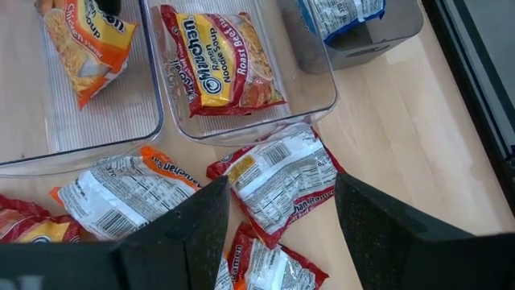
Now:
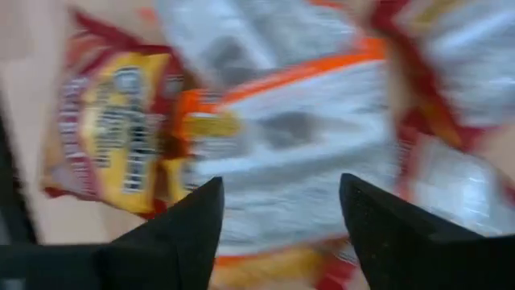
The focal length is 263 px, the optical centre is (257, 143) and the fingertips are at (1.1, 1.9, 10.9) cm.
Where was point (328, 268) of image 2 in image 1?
out of view
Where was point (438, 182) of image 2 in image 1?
[261, 271]
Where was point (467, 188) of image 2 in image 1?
[277, 272]
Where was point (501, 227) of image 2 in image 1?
out of view
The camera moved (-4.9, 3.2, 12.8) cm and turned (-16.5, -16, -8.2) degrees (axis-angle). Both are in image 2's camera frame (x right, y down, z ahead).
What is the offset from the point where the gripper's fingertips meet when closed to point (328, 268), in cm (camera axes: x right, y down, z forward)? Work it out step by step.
In image 1: out of view, so can't triangulate
Depth by eye ≈ 17.1 cm
Right of the camera = (x - centre x) * depth / focal length = (328 - 257) * 17.1 / 263 = 4.6 cm
Down from the camera = (y - centre y) * depth / focal length = (268 - 143) * 17.1 / 263 = 8.1 cm
From the fingertips = (right, down, depth) - fingertips = (4.6, 8.1, 17.1) - (1.1, 1.9, 10.9) = (3.5, 6.2, 6.2) cm
Between the fingers? no
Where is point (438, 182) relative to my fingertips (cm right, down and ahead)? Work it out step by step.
In image 1: (261, 271)
Lens distortion: small
Without the rotation = (261, 271) rotated by (16.5, 16, 8.2) degrees = (321, 194)
Parallax in x = 321 - 438 = -117 px
Pixels from centre = 321 - 257 = 64 px
Depth = (focal length * move right - pixels from centre * move ahead) / parallax = (263 * (-4.9) - 64 * 12.8) / (-117) = (-1288.7 - 819.2) / (-117) = -2107.9 / (-117) = 18.0 cm
Right of the camera ≈ 12.6 cm
Down from the camera ≈ 2.7 cm
From the fingertips = (right, down, depth) - fingertips = (12.6, 2.7, 18.0) - (1.1, 1.9, 10.9) = (11.5, 0.8, 7.1) cm
Between the fingers? no
